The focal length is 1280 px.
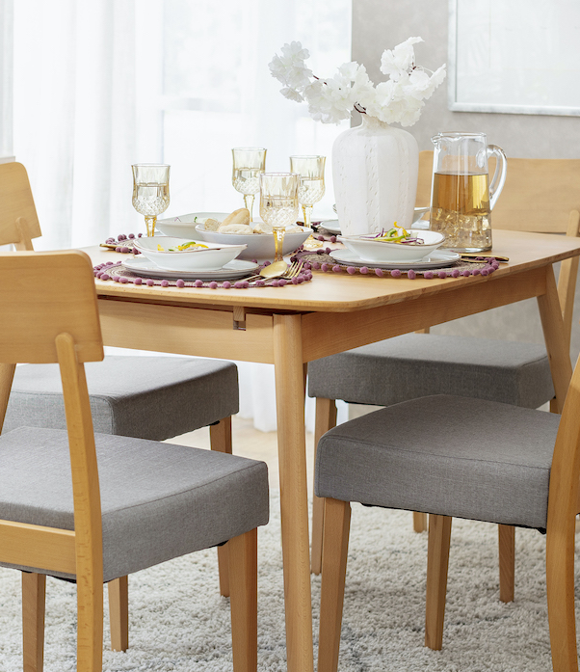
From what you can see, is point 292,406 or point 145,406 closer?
point 292,406

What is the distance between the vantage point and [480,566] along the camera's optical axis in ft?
9.20

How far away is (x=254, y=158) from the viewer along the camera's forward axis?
2235 mm

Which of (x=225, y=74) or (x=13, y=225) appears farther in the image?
(x=225, y=74)

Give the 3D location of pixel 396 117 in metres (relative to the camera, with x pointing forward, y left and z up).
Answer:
(2.21, -0.18, 0.38)

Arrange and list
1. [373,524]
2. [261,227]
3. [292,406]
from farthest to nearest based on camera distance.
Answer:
[373,524]
[261,227]
[292,406]

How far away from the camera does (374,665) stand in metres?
2.28

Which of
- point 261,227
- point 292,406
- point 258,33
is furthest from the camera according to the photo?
point 258,33

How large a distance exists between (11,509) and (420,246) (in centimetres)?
77

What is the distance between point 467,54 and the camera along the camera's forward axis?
10.6ft

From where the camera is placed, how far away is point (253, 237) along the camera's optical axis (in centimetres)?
209

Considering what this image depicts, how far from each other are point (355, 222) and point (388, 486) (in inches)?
20.7

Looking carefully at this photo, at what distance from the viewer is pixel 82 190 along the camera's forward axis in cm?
412

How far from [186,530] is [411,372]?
99 centimetres

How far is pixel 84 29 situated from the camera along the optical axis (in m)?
4.06

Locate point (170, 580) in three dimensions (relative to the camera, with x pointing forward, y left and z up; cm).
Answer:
(272, 26, -52)

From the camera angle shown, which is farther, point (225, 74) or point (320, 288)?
point (225, 74)

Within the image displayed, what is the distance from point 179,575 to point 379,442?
91cm

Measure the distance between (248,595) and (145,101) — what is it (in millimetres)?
2566

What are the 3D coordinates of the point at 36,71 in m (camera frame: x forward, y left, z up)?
(4.11, 0.82, 0.85)

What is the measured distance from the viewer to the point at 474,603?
2.59m

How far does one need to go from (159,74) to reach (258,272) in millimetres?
2303

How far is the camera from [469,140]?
7.47 feet
